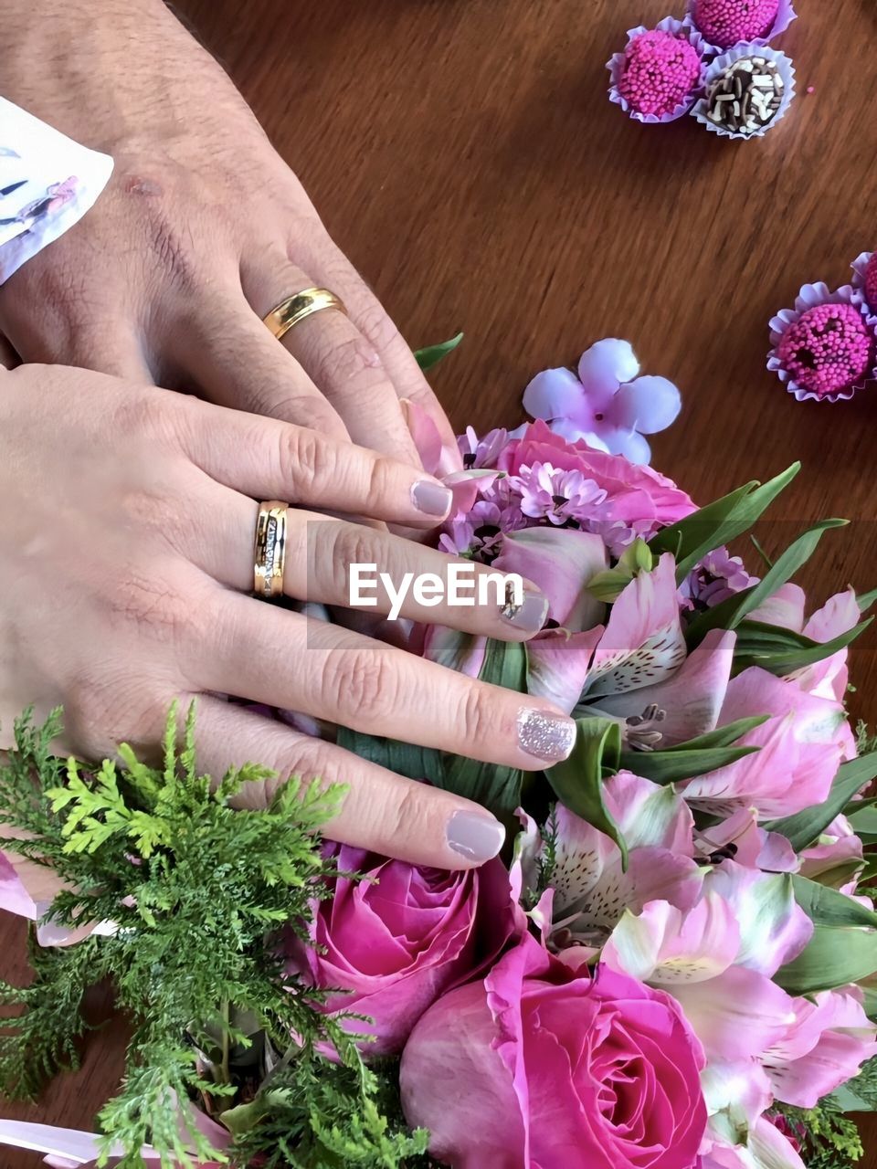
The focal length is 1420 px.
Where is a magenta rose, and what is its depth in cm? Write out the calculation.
Position in the image: (402, 939)
Opposite edges: (311, 981), (508, 888)
Size in the image = √((508 - 311)² + (981 - 888)²) = 218 px
Real size ≈ 4.2 cm
Depth = focal length × real size / size in the image = 1420 × 4.2 / 218 = 27.4 cm
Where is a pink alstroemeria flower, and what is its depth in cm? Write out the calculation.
Position in the image: (601, 863)
Opposite edges: (545, 907), (690, 814)
Size in the image = √((690 - 545)² + (907 - 814)²) = 172 px
Real size ≈ 3.3 cm
Depth = focal length × real size / size in the image = 1420 × 3.3 / 172 = 27.2 cm
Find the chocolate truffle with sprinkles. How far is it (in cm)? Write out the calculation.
Position in the image: (659, 73)
Opposite edges: (639, 112), (677, 36)
Size in the image = √((677 - 639)² + (112 - 36)²) = 85 px
Real size ≈ 2.7 cm
Depth = focal length × real size / size in the image = 1420 × 2.7 / 85 = 45.1 cm
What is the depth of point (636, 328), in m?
0.443
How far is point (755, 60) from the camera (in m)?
0.440
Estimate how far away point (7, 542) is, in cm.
32.9
